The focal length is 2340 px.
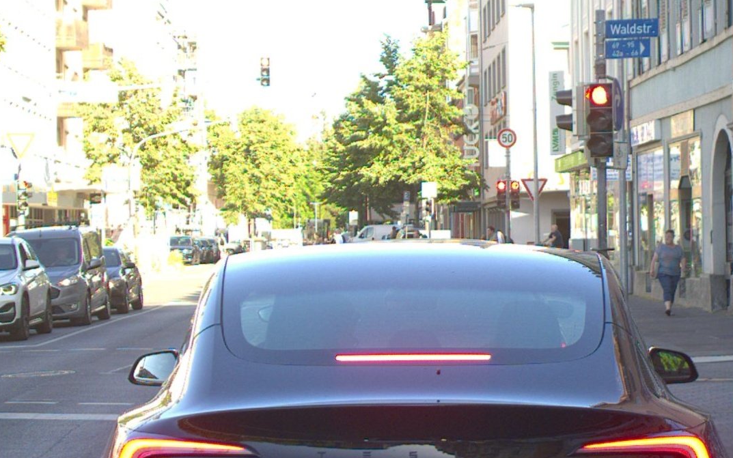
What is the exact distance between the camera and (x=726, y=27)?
1672 inches

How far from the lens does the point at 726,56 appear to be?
43.3 metres

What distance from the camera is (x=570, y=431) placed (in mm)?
5760

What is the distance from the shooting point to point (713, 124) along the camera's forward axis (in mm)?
44955

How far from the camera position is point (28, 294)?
34697mm

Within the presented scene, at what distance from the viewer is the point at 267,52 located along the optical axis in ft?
212

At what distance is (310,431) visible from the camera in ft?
18.9

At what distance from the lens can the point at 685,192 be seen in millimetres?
49005
